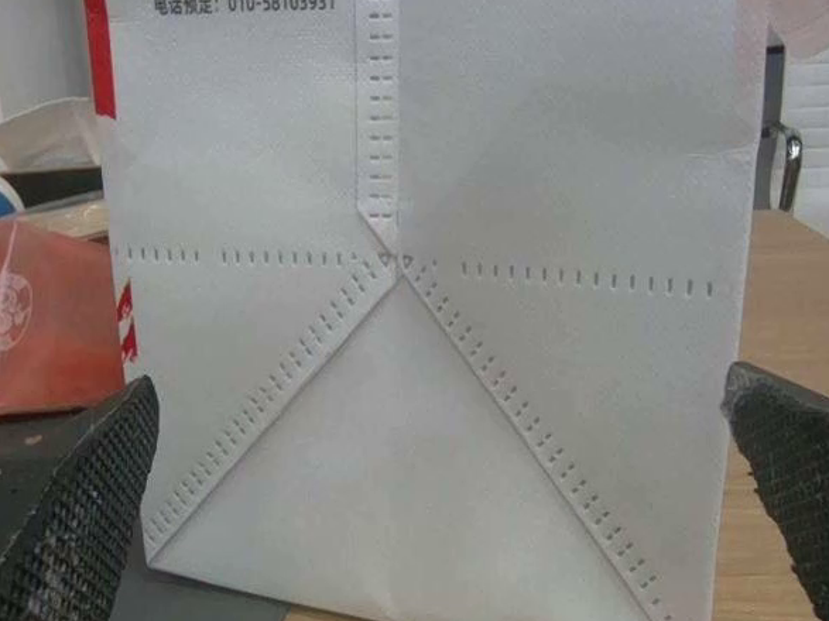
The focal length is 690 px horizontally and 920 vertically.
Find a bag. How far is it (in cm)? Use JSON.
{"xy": [438, 253], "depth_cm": 19.9}
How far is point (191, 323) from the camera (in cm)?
22.7
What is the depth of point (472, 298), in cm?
20.0
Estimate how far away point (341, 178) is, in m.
0.201
